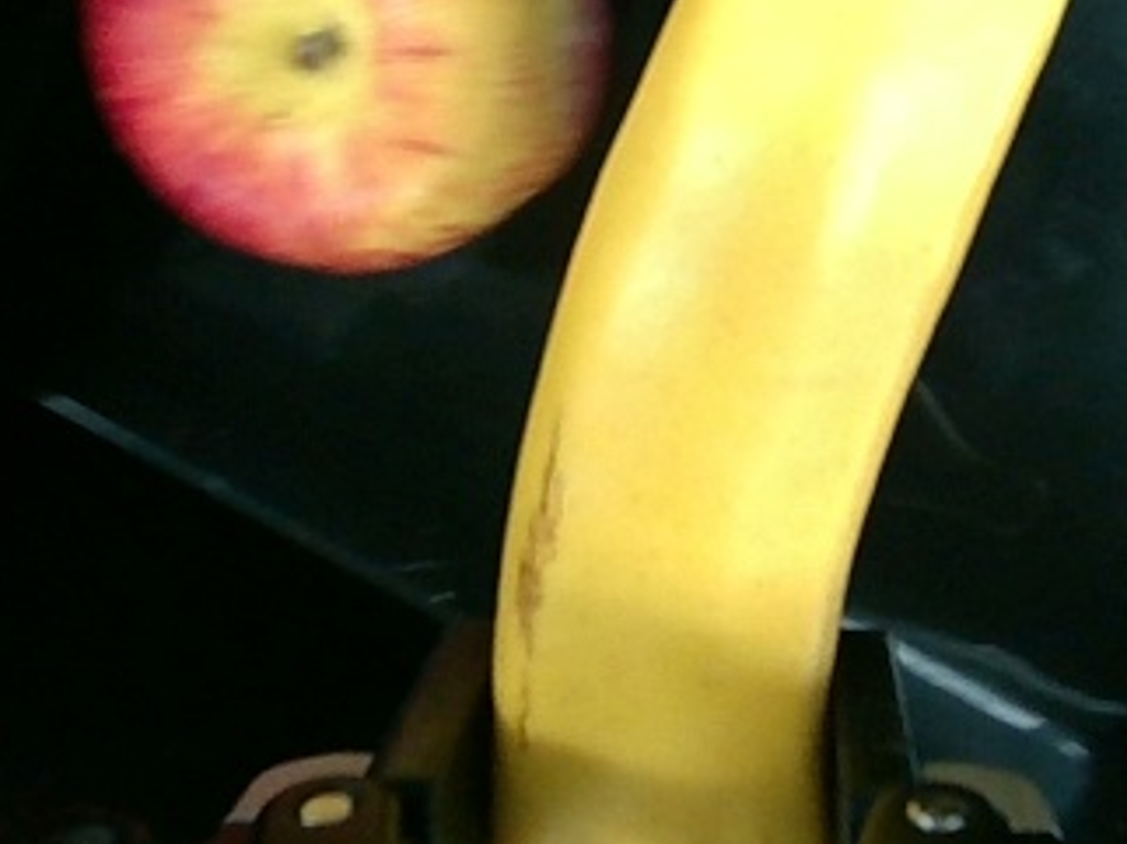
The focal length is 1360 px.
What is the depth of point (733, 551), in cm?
13.0
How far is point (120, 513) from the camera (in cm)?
26.9
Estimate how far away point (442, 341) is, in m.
0.271
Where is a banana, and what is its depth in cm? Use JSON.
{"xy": [813, 138], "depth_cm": 12.5}
